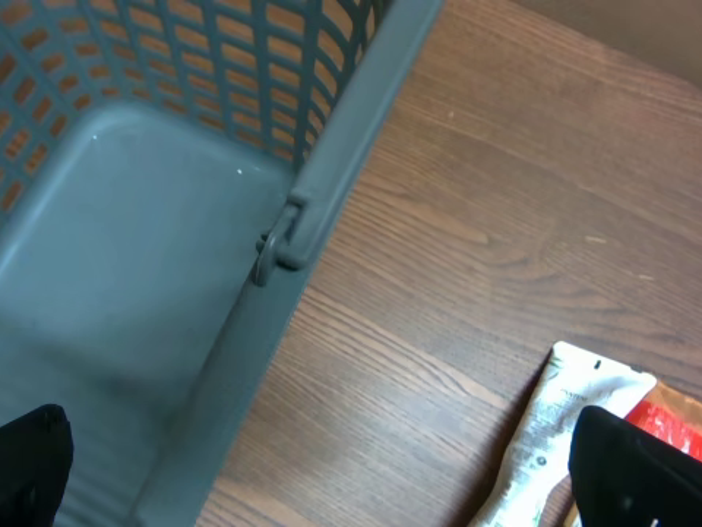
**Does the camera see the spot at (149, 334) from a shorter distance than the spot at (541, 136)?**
yep

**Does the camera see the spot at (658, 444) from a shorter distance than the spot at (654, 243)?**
yep

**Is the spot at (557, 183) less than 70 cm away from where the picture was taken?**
yep

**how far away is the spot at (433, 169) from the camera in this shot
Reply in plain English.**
The distance from the camera to the spot at (433, 169) is 45.8 cm.

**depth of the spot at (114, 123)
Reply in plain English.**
From the viewpoint of this photo, the spot at (114, 123) is 41.1 cm away.

